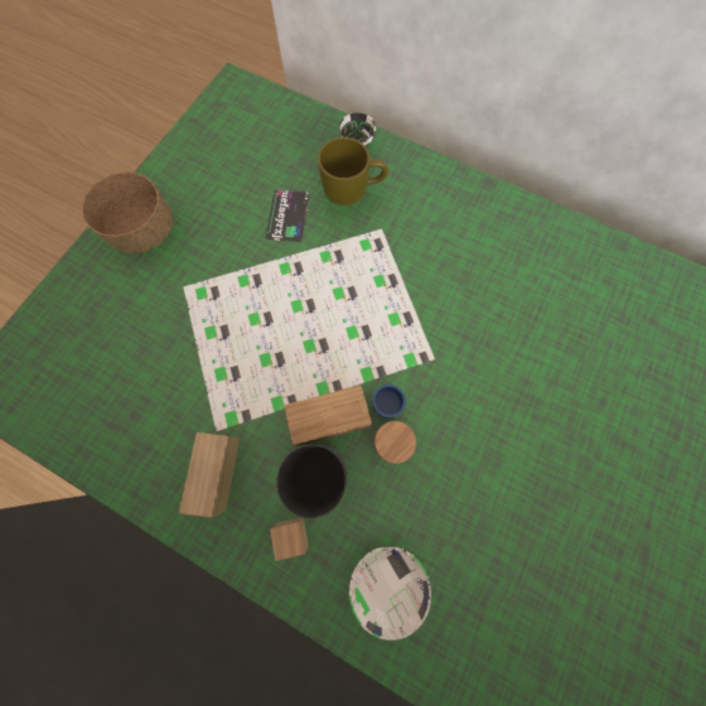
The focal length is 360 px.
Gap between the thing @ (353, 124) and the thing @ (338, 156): 1.1 in
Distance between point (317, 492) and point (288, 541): 2.4 in
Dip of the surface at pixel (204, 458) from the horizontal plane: 0 degrees
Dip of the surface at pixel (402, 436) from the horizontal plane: 0 degrees
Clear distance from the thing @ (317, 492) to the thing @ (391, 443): 1.6 in
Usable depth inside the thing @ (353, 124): 0.8 in
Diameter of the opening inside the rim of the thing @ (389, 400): 1.3 in
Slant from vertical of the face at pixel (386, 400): 89 degrees
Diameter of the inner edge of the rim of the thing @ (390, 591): 3.3 in
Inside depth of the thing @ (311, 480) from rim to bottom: 3.5 in
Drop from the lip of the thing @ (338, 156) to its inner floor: 2.2 in
